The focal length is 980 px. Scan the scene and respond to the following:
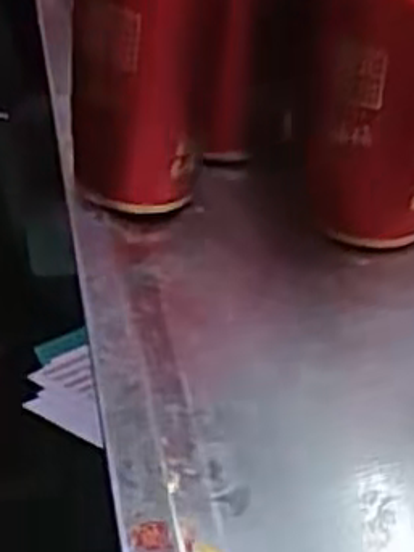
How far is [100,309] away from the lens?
55.2 centimetres

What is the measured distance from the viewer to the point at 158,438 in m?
0.46

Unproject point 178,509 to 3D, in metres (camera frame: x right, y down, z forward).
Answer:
(-0.013, 0.104, 0.433)

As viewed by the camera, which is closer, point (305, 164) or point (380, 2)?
point (380, 2)

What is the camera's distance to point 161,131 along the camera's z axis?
654 mm

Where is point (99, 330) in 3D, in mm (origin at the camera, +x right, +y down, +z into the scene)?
(-58, 30, 536)

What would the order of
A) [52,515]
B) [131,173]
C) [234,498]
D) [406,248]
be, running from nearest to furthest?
[234,498], [406,248], [131,173], [52,515]

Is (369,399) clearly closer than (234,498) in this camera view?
No

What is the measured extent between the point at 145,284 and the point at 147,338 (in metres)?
0.05

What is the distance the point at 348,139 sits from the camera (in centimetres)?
59.0

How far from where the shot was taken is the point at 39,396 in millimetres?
876

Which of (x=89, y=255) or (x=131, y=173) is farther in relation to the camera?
(x=131, y=173)

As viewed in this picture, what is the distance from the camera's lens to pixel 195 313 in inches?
22.23

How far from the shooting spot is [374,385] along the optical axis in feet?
1.66

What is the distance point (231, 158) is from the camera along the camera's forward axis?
0.70 meters

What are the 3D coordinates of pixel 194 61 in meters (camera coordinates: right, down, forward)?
(-0.007, -0.131, 0.635)

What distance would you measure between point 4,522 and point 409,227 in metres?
0.76

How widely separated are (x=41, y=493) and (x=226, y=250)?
2.205 ft

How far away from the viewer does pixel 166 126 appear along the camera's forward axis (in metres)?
0.65

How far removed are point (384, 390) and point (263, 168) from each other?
9.63 inches

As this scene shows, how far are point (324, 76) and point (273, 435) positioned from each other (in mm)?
252

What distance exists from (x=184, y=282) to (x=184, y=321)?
3.7 cm

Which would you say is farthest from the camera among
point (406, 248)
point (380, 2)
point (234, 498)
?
point (406, 248)
